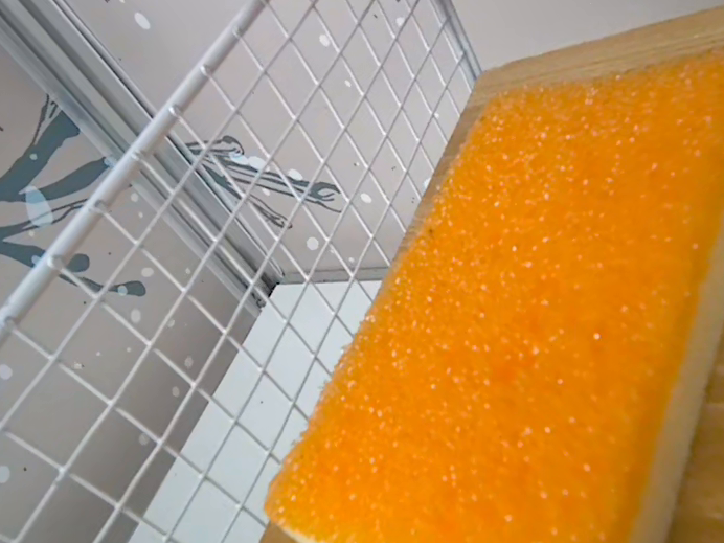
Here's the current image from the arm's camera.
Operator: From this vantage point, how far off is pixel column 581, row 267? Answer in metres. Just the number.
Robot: 0.126
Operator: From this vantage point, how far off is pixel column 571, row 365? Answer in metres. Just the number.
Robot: 0.113
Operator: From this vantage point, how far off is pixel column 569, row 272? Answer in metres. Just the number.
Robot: 0.127
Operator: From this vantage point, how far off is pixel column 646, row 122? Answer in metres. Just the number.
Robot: 0.142
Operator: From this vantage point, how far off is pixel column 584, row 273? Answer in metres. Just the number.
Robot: 0.124
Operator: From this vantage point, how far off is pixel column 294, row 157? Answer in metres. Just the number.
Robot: 0.624
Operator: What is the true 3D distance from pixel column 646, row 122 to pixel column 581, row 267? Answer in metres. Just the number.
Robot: 0.038
